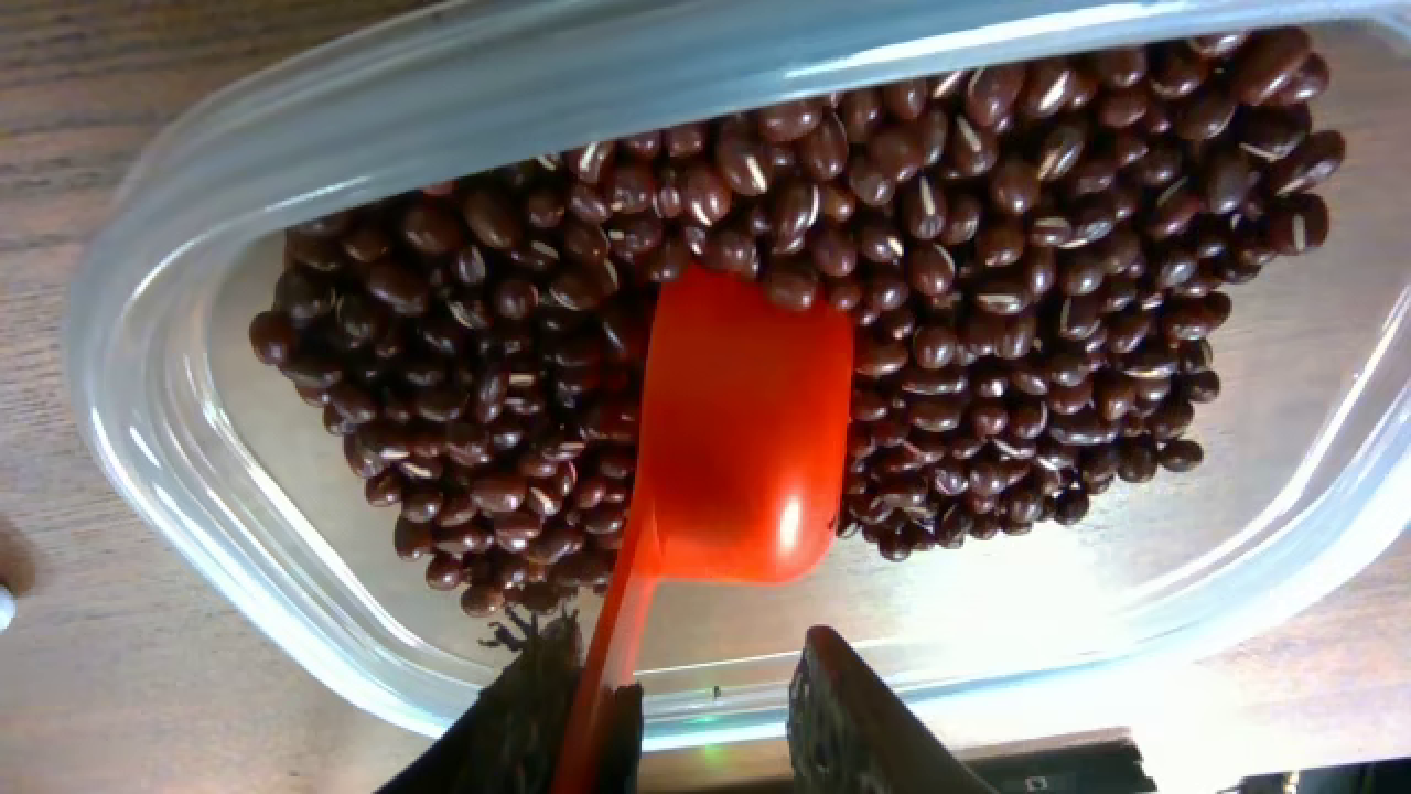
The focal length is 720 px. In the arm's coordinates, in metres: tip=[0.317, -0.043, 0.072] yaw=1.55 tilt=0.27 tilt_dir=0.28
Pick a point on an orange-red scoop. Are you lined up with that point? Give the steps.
Orange-red scoop: at (737, 492)
Where the gripper would land: (692, 589)
Offset right in the picture ≈ 0.006 m
Offset up in the picture ≈ 0.017 m
Picture right, in the arm's axes = (cos(yaw), sin(yaw)) = (cos(1.55), sin(1.55)) = (0.021, 1.000)
Picture up, in the arm's axes = (-sin(yaw), cos(yaw)) = (-1.000, 0.021)
Move = offset right × picture right + offset up × picture up = 0.006 × (0.021, 1.000) + 0.017 × (-1.000, 0.021) = (-0.017, 0.006) m
Target = tip + move = (0.317, -0.043) + (-0.017, 0.006) = (0.300, -0.037) m
Distance to move = √((-0.017)² + 0.006²) = 0.018 m
Lined up (within 0.02 m)? 0.018 < 0.02, so yes
